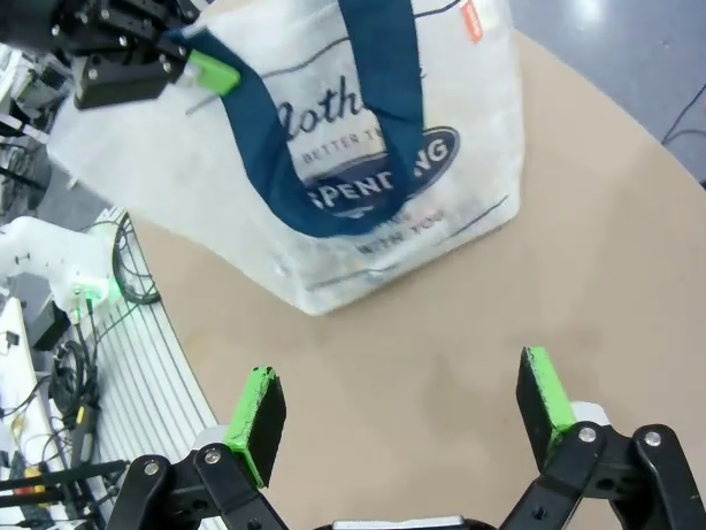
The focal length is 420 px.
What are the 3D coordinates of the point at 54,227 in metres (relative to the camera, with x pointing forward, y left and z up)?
(0.721, 0.629, 0.082)

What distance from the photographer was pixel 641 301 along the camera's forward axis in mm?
336

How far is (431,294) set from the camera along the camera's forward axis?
415 millimetres

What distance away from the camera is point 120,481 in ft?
2.235

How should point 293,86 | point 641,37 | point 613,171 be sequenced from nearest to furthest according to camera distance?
point 293,86, point 613,171, point 641,37

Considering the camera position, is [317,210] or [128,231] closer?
[317,210]

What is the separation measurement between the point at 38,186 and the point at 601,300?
3.541 m

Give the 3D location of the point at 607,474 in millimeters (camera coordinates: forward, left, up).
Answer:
(81, -63, -52)

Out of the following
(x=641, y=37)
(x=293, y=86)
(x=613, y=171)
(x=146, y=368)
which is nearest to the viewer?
(x=293, y=86)

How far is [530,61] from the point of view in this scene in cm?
43.4

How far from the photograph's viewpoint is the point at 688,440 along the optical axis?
28.3 centimetres

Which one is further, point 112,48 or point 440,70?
point 440,70

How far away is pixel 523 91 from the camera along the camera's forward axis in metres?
0.429

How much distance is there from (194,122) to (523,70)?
0.381 meters

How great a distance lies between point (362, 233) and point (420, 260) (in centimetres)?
10.6

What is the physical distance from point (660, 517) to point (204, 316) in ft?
1.719

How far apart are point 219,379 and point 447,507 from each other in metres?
0.305

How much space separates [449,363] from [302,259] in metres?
0.173

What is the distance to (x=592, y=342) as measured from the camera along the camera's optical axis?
0.346m

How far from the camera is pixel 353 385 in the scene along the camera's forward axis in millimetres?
423

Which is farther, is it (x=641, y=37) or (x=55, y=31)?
(x=641, y=37)

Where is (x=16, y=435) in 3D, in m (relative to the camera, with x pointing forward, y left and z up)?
(0.803, 0.922, -0.462)

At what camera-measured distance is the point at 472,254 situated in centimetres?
41.0
